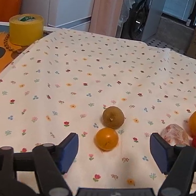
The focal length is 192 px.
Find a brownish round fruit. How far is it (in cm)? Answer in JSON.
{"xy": [113, 116], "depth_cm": 22.9}
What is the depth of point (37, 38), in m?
0.378
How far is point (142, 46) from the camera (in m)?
0.471
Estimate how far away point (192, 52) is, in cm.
235.5
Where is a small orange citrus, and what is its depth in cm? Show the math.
Position in the image: (106, 138)
Edge pixels: (97, 147), (116, 131)
Span in the image = sqrt((116 - 97)**2 + (147 - 131)**2) = 25 px
Real span ~ 2.7 cm
Distance = focal length * real span / span in the image = 192 * 2.7 / 25 = 20.7 cm
